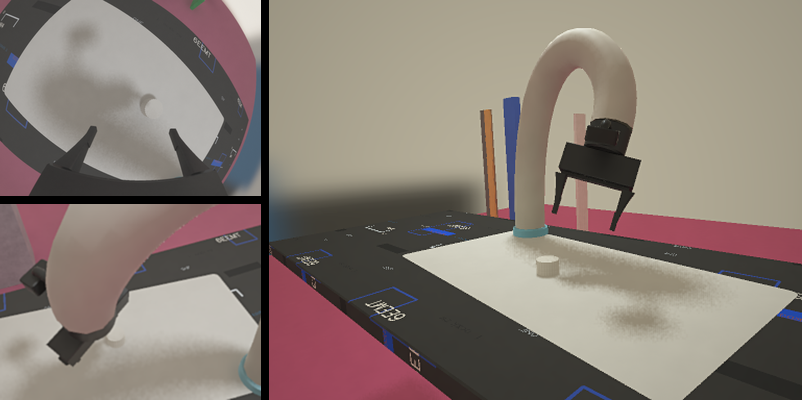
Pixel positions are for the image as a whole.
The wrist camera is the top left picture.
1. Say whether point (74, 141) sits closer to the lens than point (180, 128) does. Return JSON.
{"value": true}
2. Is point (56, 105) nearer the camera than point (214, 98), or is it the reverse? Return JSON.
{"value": "point (56, 105)"}
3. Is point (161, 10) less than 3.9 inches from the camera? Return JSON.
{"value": false}
